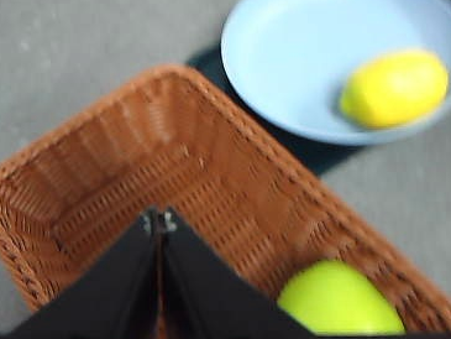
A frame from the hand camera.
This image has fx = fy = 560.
depth from camera, the brown wicker basket located at x=164, y=140 vs the large green stemmed fruit located at x=331, y=298: farther
compared to the light blue plate located at x=315, y=20, the brown wicker basket located at x=164, y=140 is more to the left in this shot.
From the camera's view, relative to the brown wicker basket located at x=164, y=140, the lemon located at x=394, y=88 is on the right.
Distance to the camera of the light blue plate located at x=315, y=20, compared with the large green stemmed fruit located at x=331, y=298: farther.
The horizontal direction the brown wicker basket located at x=164, y=140 must move in the image to reach the large green stemmed fruit located at x=331, y=298 is right.
Considering only the image's vertical axis, the way the lemon lies from the brown wicker basket located at x=164, y=140 is up.
Sliding the large green stemmed fruit located at x=331, y=298 over to the light blue plate located at x=315, y=20 would move it in the image in this vertical direction: up.
